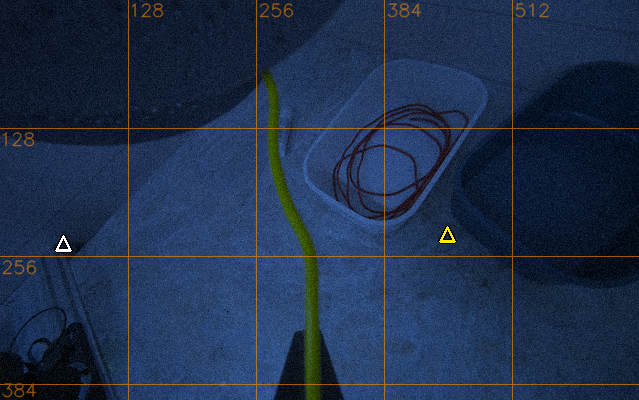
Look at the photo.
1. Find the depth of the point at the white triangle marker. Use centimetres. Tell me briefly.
Looks like 49.4 centimeters.
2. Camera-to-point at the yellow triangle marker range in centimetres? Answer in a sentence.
The camera is 29.4 centimeters from the point at the yellow triangle marker.
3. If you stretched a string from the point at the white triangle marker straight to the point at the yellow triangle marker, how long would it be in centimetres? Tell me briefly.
Estimated: 75.0 centimeters.
